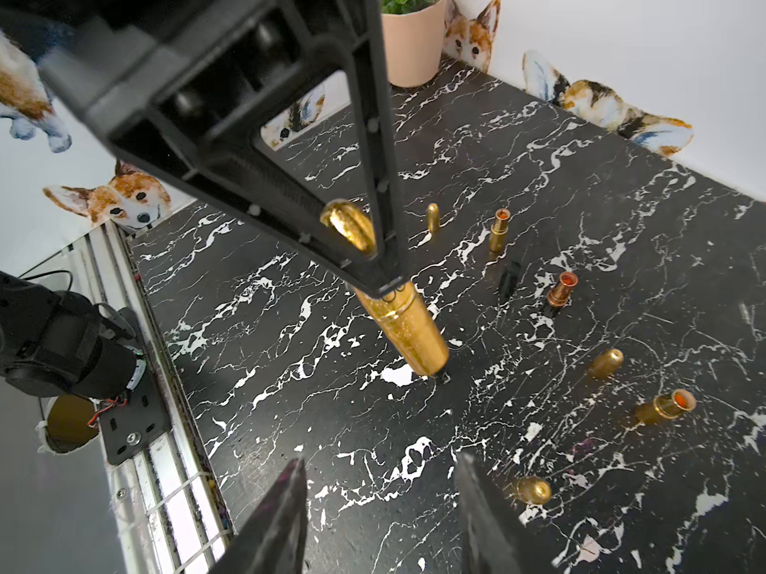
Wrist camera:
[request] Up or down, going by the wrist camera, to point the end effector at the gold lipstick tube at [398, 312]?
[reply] up
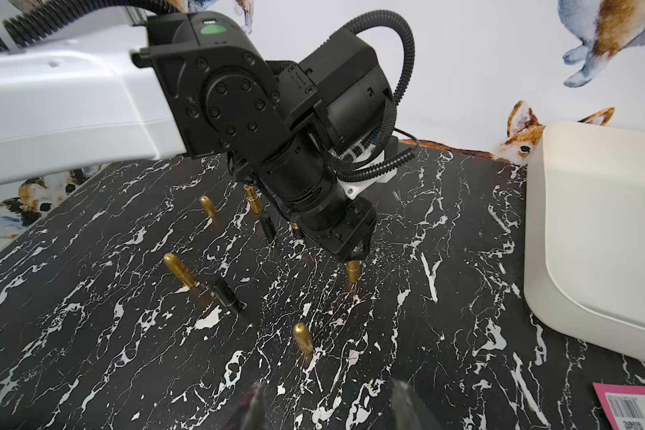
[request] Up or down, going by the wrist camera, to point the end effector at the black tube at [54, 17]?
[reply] up
